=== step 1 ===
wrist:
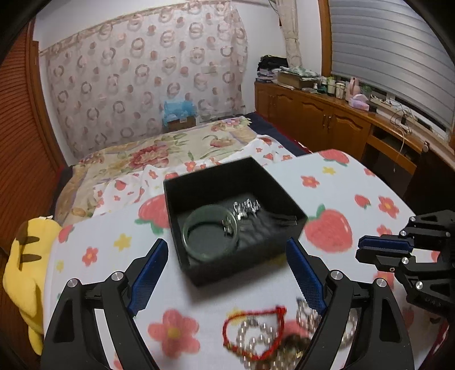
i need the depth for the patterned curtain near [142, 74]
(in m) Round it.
Roughly 1.36 m.
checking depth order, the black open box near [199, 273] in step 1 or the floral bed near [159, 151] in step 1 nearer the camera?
The black open box, it seems.
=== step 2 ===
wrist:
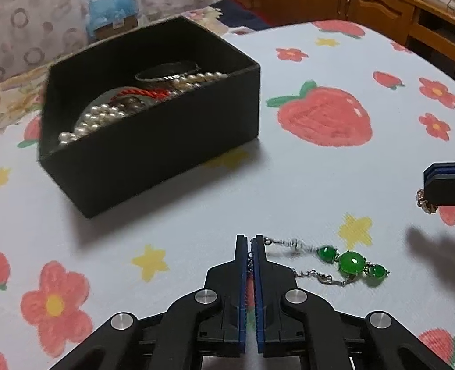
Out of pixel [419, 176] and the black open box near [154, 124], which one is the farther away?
My answer is pixel [419, 176].
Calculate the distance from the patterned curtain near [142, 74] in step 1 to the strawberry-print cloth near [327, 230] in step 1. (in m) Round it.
My estimate is 2.02 m.
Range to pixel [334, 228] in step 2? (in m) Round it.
Roughly 0.14 m.
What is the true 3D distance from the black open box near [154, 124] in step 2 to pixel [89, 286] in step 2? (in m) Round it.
I'd say 0.10 m.
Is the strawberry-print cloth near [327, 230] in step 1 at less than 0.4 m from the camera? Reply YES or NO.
YES
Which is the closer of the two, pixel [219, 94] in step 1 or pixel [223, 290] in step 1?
Pixel [223, 290] in step 1 is closest.
